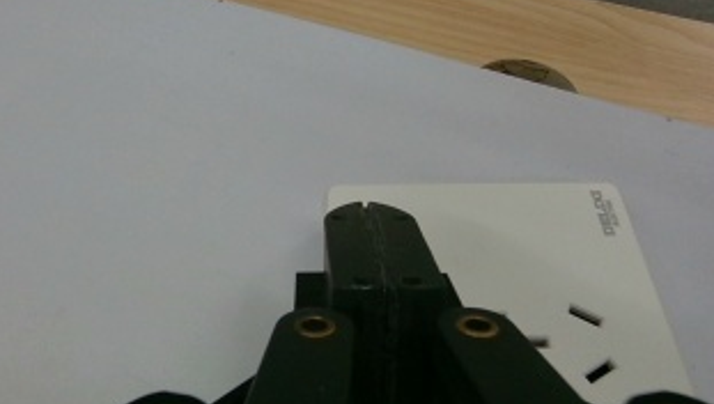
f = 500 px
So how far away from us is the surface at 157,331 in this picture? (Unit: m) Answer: Estimated at 0.146 meters.
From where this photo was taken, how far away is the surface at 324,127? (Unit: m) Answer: 0.194 meters from the camera.
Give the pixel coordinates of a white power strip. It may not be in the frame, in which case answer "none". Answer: 533,272
